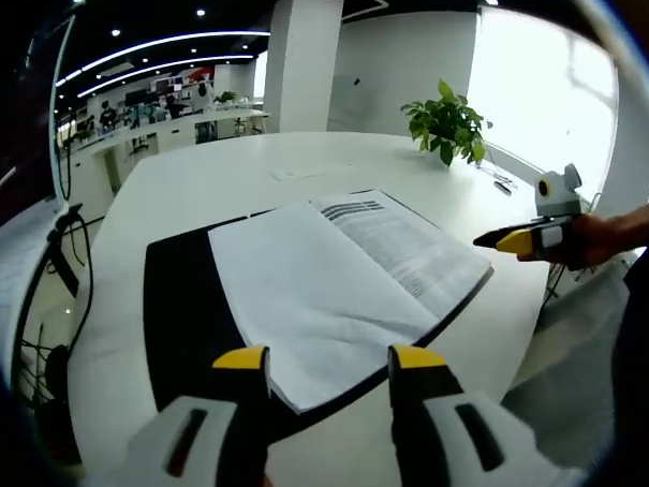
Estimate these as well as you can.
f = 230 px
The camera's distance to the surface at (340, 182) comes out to fifty-three centimetres.
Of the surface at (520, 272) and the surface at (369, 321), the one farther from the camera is the surface at (520, 272).
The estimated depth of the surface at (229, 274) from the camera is twenty-six centimetres.
